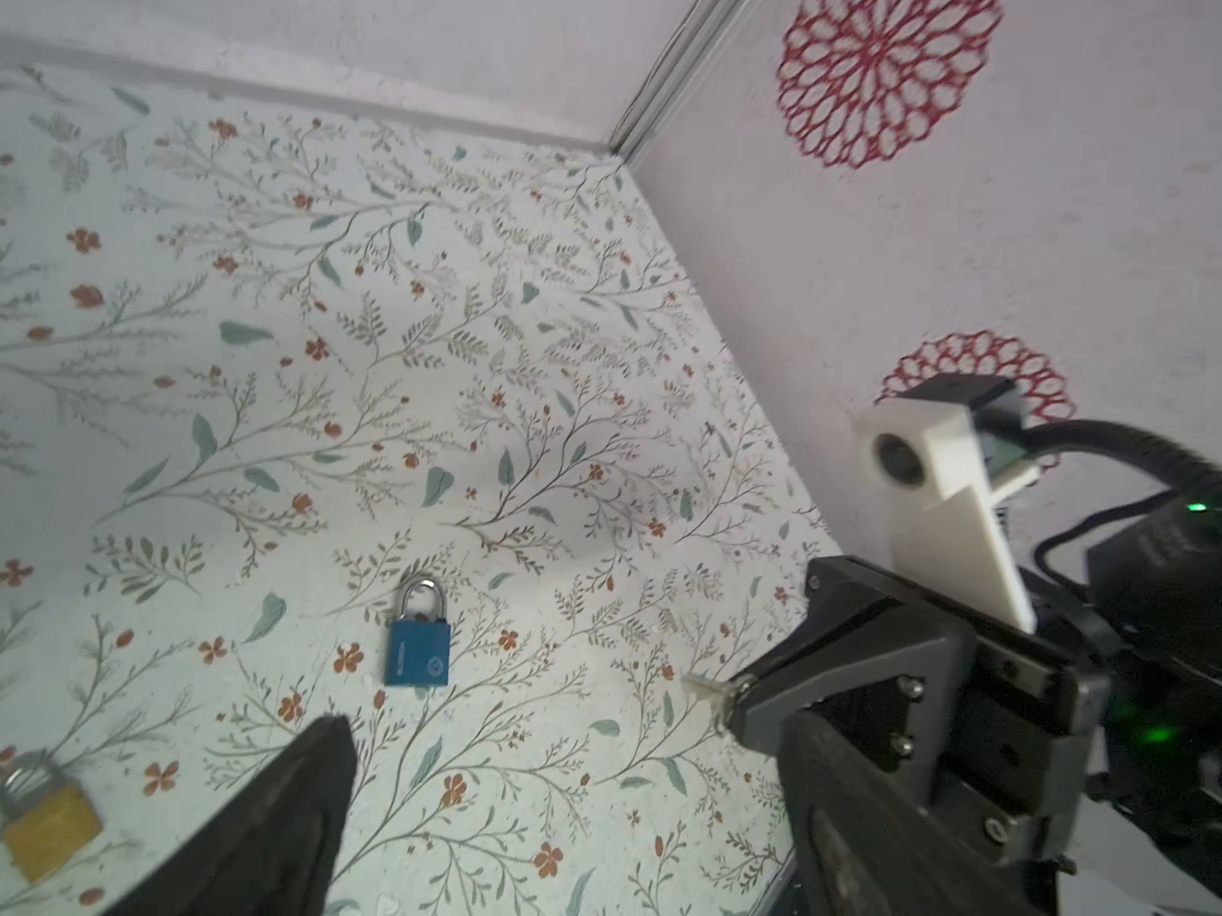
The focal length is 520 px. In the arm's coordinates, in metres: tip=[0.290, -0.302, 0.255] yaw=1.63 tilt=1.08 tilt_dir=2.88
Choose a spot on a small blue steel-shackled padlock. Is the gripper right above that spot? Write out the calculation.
Small blue steel-shackled padlock: pixel (417, 639)
Going straight down, the gripper lands at: (321, 766)
Gap right in the picture ≈ 0.039 m
Gap up in the picture ≈ 0.063 m
Picture right, in the arm's axes = (cos(yaw), sin(yaw)) = (cos(1.63), sin(1.63)) = (-0.059, 0.998)
Picture up, in the arm's axes = (-sin(yaw), cos(yaw)) = (-0.998, -0.059)
Move = gap right · picture right + gap up · picture up = 0.039 · (-0.059, 0.998) + 0.063 · (-0.998, -0.059) = (-0.065, 0.035) m
Goal = tip + move = (0.290, -0.302) + (-0.065, 0.035) = (0.225, -0.267) m
Length of the move = √((-0.065)² + 0.035²) = 0.074 m
Lined up (within 0.02 m)? 0.074 ≥ 0.02, so no
